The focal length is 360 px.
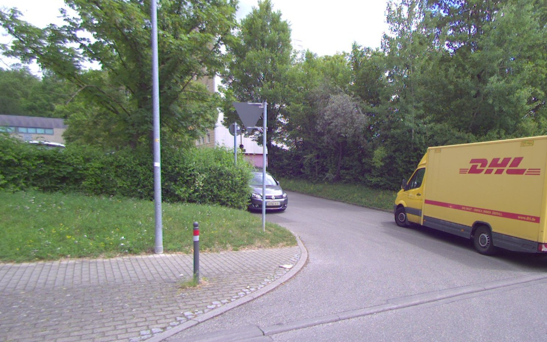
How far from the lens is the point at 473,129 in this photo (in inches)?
649

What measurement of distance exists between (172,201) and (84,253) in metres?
4.25

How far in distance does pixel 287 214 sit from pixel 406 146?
7.80m

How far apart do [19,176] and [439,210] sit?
440 inches

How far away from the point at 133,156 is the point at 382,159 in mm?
12438

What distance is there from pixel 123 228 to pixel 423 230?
29.1 ft

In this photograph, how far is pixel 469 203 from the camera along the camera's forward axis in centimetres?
895

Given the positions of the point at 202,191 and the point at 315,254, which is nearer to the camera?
the point at 315,254

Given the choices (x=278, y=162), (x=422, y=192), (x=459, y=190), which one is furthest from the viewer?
(x=278, y=162)

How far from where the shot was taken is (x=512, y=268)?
688 cm

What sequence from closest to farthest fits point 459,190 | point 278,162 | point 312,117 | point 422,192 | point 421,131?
point 459,190, point 422,192, point 421,131, point 312,117, point 278,162

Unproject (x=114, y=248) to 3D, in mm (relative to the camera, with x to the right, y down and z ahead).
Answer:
(-2906, 1380, 6902)

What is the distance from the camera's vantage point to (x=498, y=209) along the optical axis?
7938 millimetres

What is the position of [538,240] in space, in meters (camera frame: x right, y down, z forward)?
(5.27, 1.31, 6.78)

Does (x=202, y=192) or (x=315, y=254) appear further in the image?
(x=202, y=192)

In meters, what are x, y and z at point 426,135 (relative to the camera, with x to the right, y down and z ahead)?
(7.34, -1.65, 16.99)

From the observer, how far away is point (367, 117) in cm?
1888

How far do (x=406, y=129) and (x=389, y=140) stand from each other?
102 centimetres

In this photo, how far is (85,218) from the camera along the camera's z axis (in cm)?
776

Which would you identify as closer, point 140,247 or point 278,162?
point 140,247

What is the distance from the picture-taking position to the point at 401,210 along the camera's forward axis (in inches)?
502

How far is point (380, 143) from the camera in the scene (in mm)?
17858

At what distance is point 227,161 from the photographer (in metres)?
12.4
